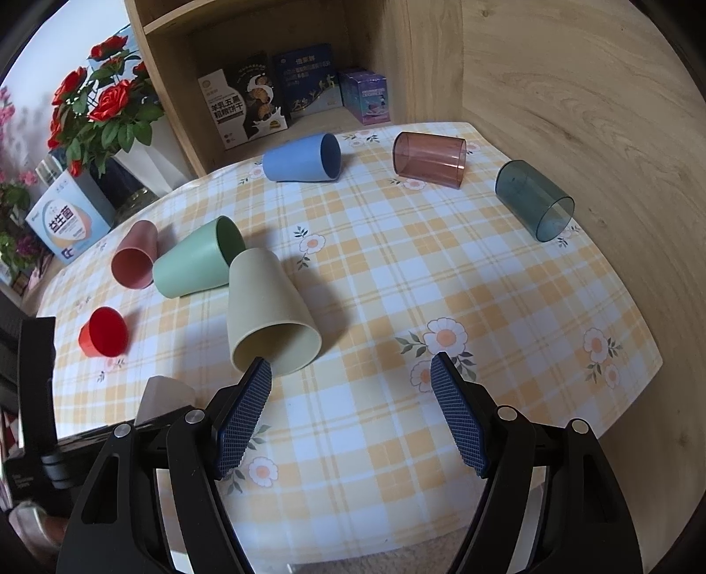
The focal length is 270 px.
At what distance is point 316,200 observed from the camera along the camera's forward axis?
0.356 m

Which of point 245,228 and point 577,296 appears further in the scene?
point 245,228

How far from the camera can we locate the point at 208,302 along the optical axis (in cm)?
28.4

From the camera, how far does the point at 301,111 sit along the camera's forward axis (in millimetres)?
623

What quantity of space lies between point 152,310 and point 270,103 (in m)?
0.545

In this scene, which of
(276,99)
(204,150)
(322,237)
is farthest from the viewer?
(276,99)

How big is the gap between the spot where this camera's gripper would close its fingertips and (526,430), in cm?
8.6

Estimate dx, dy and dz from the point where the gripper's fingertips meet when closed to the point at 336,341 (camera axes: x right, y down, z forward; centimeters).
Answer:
(-1.2, 0.6, 10.9)

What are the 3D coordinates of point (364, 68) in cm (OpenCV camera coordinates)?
(4.2, -58.5, 52.9)

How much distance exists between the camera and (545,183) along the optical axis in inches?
9.20

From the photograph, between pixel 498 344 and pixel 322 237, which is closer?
pixel 498 344

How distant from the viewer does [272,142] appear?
56.1 centimetres

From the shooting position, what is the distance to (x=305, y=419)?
0.202 metres

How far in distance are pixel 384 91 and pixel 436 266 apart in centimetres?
46.8

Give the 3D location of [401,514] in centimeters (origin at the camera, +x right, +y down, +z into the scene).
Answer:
(3.9, 16.2, 15.0)

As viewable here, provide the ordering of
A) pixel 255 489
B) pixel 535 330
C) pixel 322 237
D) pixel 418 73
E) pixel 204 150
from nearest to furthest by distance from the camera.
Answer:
pixel 255 489, pixel 535 330, pixel 322 237, pixel 418 73, pixel 204 150

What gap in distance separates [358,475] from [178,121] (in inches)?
21.85

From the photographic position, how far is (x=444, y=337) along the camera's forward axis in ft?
0.740

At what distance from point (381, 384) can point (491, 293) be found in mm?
139

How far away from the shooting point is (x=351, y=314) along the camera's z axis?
251mm

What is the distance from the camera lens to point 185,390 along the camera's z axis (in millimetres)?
201

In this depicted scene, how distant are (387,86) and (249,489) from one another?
70.2cm

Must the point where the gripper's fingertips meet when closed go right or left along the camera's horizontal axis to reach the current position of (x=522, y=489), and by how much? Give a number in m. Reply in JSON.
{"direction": "right", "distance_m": 0.041}

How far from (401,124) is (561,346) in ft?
1.540

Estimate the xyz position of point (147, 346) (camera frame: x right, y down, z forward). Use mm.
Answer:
(-244, 65, 261)

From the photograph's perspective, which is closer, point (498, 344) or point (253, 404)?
point (253, 404)

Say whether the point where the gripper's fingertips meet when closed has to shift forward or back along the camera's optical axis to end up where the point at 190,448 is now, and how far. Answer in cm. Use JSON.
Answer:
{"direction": "back", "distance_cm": 7.2}
